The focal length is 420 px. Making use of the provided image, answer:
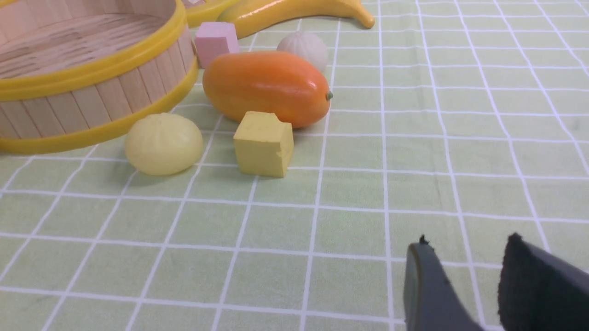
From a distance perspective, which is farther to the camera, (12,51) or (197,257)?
(12,51)

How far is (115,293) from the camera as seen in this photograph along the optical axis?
0.26 m

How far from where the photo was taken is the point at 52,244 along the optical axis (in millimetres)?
289

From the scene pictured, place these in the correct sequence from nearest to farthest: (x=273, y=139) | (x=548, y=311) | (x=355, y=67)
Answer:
(x=548, y=311) < (x=273, y=139) < (x=355, y=67)

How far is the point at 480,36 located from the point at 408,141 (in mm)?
177

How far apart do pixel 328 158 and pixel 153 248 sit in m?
0.14

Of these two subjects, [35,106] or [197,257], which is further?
[35,106]

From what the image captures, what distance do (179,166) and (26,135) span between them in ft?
0.43

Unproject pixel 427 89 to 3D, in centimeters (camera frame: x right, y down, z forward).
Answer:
(11.0, -7.4, 37.1)

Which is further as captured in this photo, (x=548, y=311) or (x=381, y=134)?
(x=381, y=134)

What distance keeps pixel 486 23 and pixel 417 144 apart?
0.21 metres

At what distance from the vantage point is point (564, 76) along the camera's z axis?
0.36 meters

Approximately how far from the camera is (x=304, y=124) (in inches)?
13.07

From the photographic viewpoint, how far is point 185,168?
1.064 feet

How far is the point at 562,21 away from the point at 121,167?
1.473ft

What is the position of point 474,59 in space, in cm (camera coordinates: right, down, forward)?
(16.0, -10.6, 39.4)

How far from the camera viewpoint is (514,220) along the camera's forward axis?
0.869ft

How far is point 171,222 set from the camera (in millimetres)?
292

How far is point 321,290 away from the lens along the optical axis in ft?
0.80

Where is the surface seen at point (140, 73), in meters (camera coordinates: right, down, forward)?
(-0.135, -0.083, 0.348)

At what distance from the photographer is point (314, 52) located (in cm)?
38.2

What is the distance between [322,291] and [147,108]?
0.23 metres

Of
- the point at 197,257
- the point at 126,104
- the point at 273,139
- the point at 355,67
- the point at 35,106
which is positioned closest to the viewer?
the point at 197,257
